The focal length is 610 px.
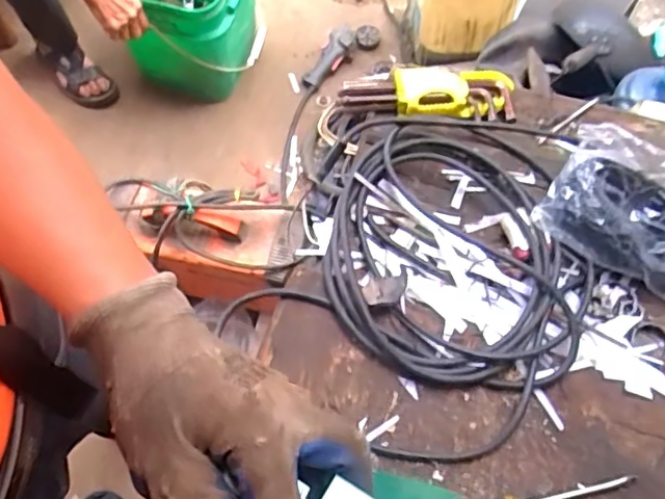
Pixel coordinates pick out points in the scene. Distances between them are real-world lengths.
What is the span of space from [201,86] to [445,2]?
640 millimetres

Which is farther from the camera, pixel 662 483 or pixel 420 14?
pixel 420 14

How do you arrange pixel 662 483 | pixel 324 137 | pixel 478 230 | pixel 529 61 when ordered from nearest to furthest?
pixel 662 483
pixel 478 230
pixel 529 61
pixel 324 137

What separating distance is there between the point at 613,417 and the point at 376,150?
1.005ft

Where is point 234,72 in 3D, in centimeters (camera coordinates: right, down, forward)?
(-25.3, -45.6, 156.8)

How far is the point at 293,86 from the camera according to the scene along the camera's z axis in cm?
162.3

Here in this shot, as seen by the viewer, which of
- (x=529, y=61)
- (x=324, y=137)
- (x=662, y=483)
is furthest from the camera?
(x=324, y=137)

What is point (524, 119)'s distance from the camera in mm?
607

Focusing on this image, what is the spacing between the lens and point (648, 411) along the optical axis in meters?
0.493

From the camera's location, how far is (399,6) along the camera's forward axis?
1.750 metres

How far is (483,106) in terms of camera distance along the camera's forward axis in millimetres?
598

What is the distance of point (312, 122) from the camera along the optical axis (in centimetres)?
153.5

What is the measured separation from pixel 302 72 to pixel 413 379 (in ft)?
4.224

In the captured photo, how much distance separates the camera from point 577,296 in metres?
0.530

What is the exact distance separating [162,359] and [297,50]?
1.490 metres

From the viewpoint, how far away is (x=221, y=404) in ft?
0.882

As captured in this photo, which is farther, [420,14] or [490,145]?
[420,14]

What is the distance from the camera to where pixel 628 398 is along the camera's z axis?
496 millimetres

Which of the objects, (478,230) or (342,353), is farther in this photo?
(478,230)

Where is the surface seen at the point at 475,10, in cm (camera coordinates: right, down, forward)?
(31.4, -52.4, 134.0)

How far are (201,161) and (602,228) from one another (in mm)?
1184

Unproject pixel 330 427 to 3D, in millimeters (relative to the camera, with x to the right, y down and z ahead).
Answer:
(-1, 87, 296)

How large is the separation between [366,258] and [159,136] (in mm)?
1169
